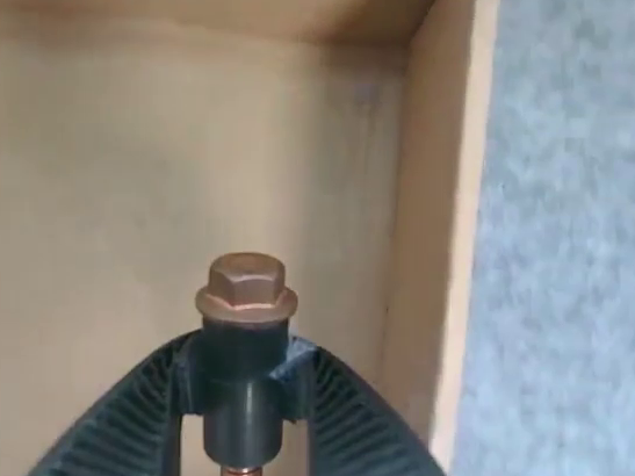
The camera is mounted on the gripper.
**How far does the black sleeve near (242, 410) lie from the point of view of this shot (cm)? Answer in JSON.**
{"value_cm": 11.0}

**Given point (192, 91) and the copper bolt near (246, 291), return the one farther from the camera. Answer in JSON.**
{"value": "point (192, 91)"}

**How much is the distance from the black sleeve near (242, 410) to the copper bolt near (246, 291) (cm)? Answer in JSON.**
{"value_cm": 2.6}

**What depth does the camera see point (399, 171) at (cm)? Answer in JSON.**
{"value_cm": 18.6}

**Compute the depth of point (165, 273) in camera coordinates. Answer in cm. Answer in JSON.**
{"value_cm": 18.5}

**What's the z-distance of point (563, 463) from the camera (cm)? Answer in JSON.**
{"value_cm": 17.5}

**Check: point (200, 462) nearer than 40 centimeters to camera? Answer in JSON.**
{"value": true}

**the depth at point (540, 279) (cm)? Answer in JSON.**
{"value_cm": 18.0}

